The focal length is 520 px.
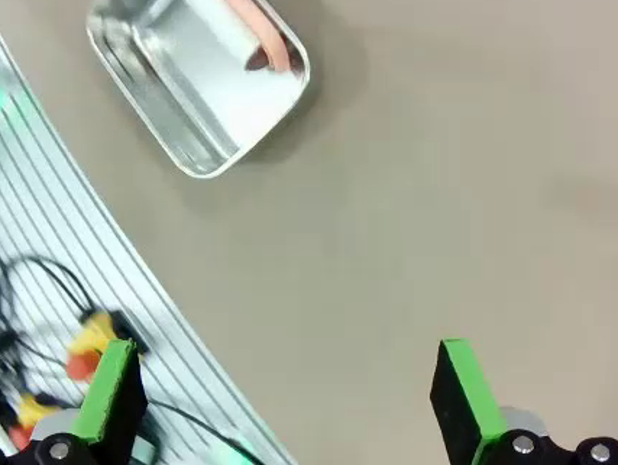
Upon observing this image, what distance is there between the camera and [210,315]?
44.9 cm

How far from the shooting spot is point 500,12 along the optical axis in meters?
0.335

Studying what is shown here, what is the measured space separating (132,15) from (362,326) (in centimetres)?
32.5

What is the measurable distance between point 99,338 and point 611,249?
0.569m

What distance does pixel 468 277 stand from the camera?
37.5 centimetres

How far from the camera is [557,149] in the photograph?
0.339 m

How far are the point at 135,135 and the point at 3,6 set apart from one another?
253 mm

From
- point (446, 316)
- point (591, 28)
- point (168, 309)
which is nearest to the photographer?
point (591, 28)

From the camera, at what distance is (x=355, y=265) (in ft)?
1.317

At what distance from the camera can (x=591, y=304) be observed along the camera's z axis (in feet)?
1.144

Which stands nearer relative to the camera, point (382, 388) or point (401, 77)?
point (401, 77)

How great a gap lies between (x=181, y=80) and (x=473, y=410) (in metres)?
0.384

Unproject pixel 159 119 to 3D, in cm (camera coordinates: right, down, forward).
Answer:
(-11.5, -8.7, 38.9)

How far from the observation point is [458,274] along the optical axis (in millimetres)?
377

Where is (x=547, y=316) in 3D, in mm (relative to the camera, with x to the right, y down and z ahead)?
(177, 63, 360)

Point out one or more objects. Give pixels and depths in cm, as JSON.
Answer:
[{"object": "pan", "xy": [170, 116], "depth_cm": 40.3}]

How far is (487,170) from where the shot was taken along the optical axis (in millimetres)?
358

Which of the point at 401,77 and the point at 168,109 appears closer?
the point at 401,77
